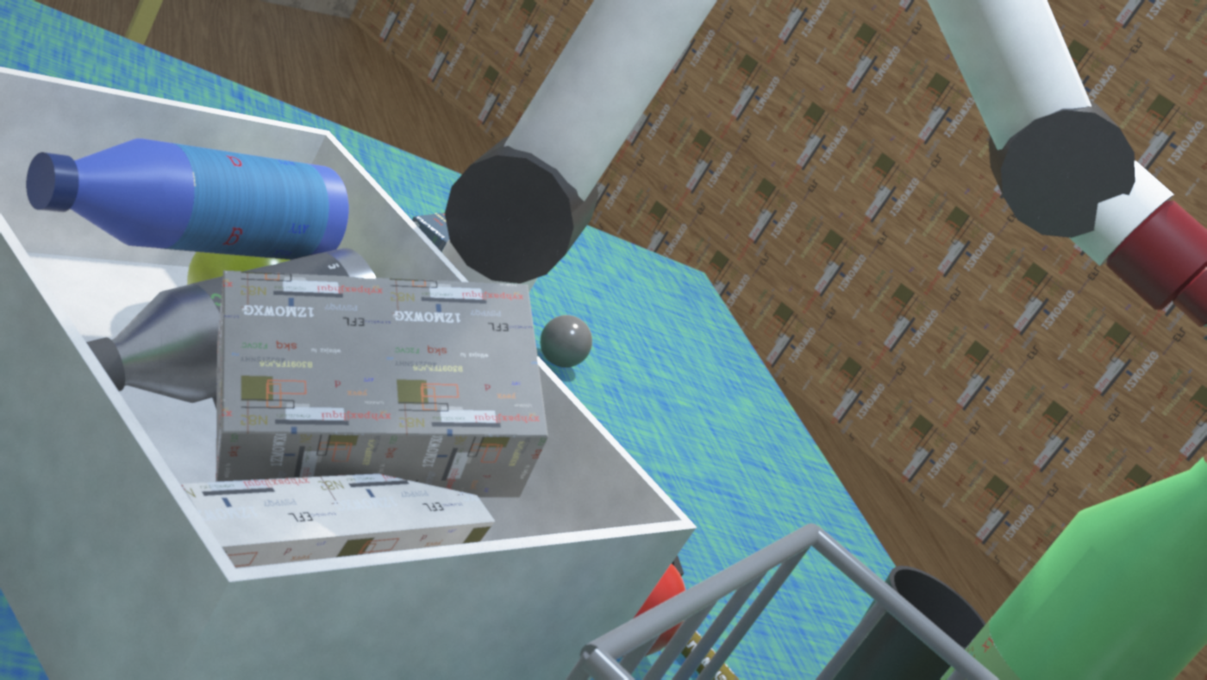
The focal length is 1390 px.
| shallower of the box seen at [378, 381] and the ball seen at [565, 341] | the box |
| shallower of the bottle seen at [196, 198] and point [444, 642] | point [444, 642] |
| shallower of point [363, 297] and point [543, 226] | point [363, 297] |
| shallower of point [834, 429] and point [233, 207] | point [233, 207] |
